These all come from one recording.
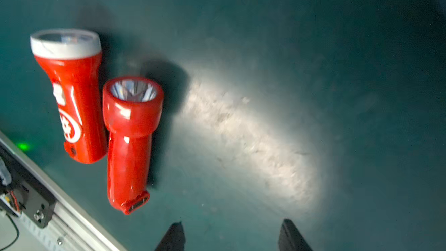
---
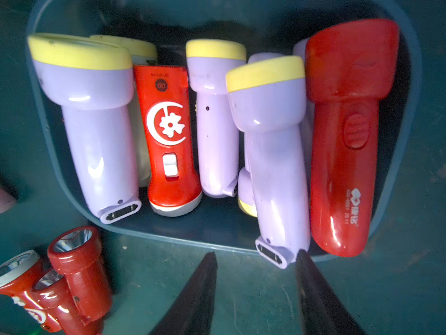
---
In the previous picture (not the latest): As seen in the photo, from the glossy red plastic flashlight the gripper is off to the right.
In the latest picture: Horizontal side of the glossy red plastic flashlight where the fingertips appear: left
